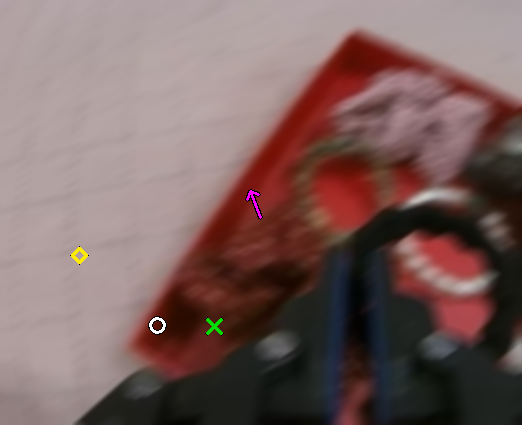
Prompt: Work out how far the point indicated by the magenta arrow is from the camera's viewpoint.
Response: approx. 8.4 inches

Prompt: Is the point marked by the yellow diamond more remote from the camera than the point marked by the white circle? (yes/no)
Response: yes

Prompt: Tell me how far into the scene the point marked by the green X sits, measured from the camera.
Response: approx. 7.5 inches

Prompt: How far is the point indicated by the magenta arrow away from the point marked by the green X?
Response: approx. 2.7 inches

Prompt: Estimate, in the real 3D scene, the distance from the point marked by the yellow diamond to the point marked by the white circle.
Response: approx. 2.7 inches

